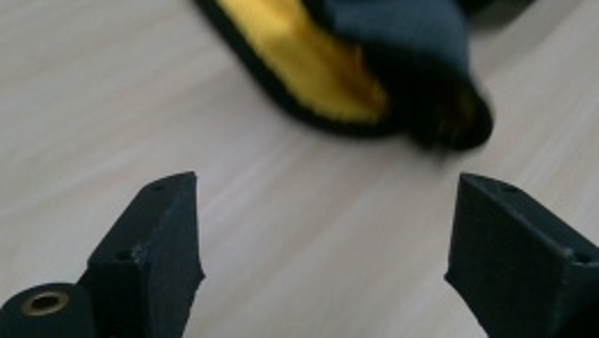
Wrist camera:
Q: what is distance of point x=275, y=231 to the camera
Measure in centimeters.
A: roughly 17.5 centimeters
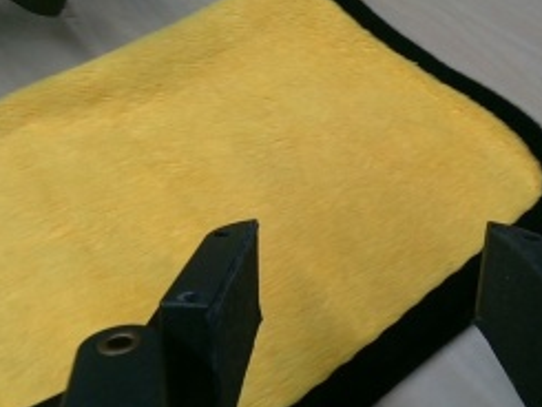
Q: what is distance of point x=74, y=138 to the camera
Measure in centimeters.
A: roughly 20.9 centimeters
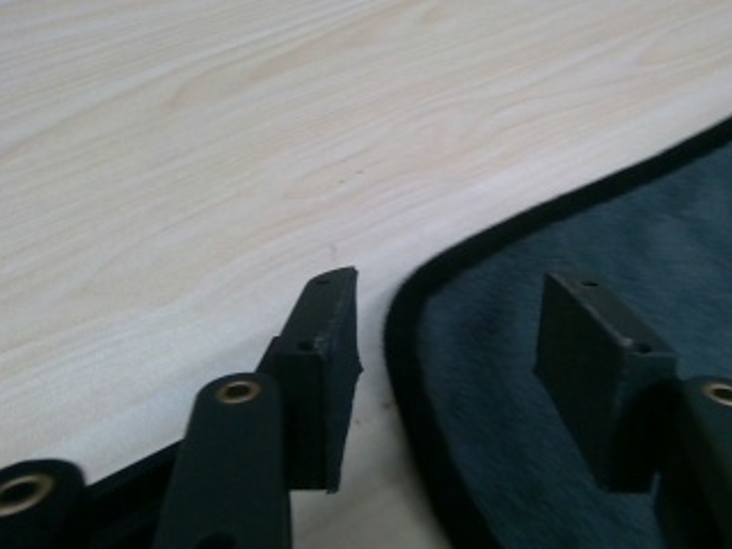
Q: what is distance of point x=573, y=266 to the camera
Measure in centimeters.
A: roughly 15.5 centimeters
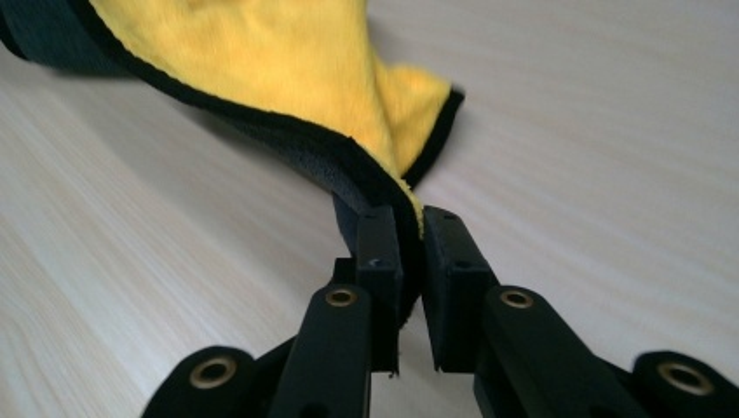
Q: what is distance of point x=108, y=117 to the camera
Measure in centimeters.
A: roughly 23.4 centimeters
